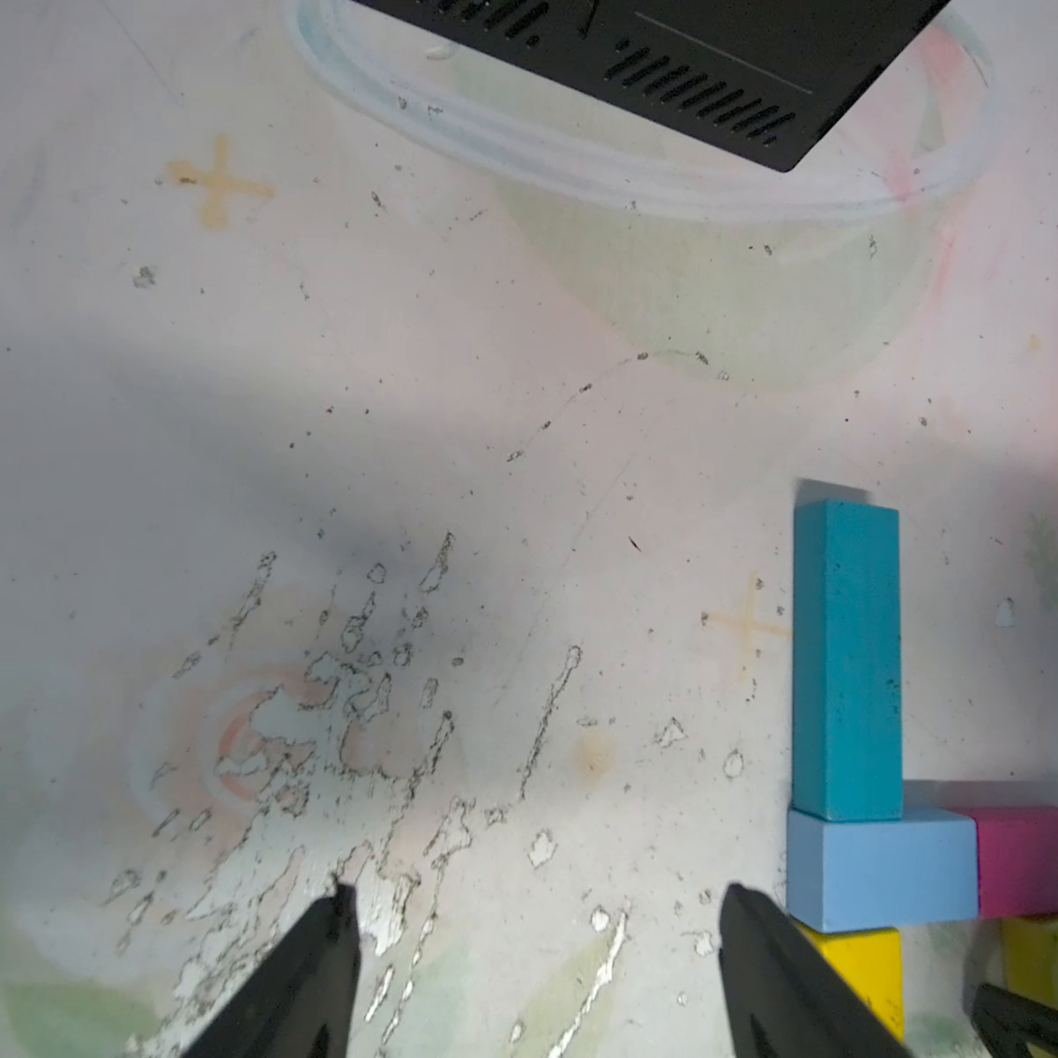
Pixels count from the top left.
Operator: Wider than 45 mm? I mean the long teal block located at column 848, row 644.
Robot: Nope.
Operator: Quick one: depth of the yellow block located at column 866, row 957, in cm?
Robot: Approximately 16.8 cm.
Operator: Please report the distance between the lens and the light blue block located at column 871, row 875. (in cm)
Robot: Around 16.9 cm.
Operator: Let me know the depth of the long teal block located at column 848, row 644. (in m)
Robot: Approximately 0.176 m.
